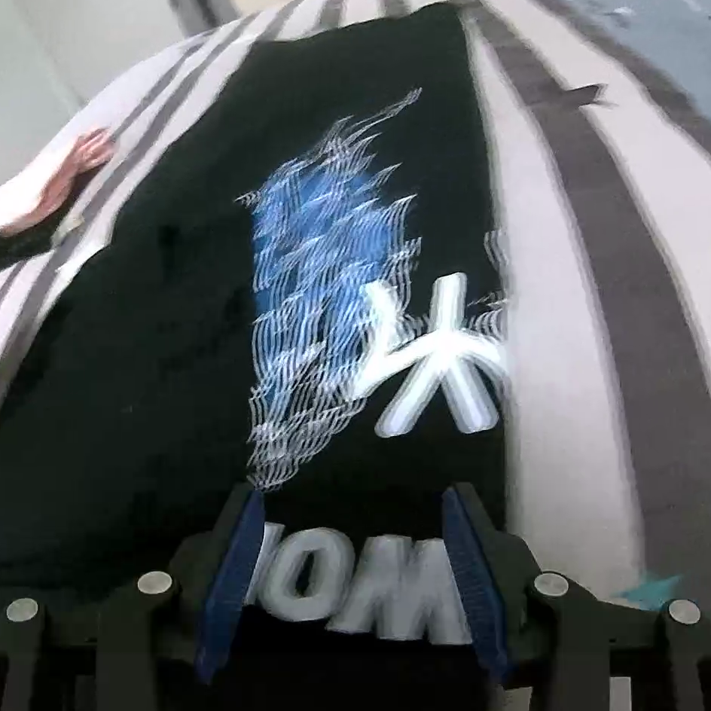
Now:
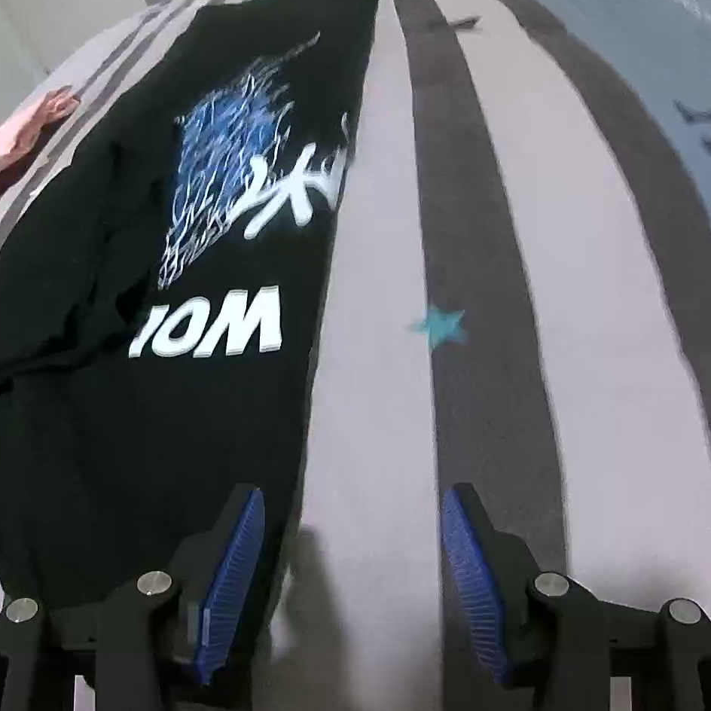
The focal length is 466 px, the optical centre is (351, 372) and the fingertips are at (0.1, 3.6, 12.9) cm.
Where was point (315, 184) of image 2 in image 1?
[482, 359]
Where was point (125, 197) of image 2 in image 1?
[188, 310]
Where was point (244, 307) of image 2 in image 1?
[399, 565]
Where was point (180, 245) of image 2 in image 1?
[279, 421]
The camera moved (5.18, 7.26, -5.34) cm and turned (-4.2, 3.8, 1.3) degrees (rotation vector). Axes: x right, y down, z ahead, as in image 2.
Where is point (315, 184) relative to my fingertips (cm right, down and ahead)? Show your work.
In image 1: (482, 359)
Lens distortion: too large to triangulate
Estimated depth ≈ 21.3 cm
Right of the camera ≈ -1.8 cm
Down from the camera ≈ -9.2 cm
From the fingertips = (right, down, depth) - fingertips = (-1.8, -9.2, 21.3) - (0.1, 3.6, 12.9) = (-1.9, -12.8, 8.4) cm
Between the fingers? no
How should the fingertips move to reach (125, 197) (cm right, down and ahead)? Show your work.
In image 1: (188, 310)
Lens distortion: too large to triangulate
Estimated depth ≈ 26.1 cm
Right of the camera ≈ -14.7 cm
Down from the camera ≈ -11.3 cm
From the fingertips = (right, down, depth) - fingertips = (-14.7, -11.3, 26.1) - (0.1, 3.6, 12.9) = (-14.8, -14.9, 13.2) cm
Between the fingers? no
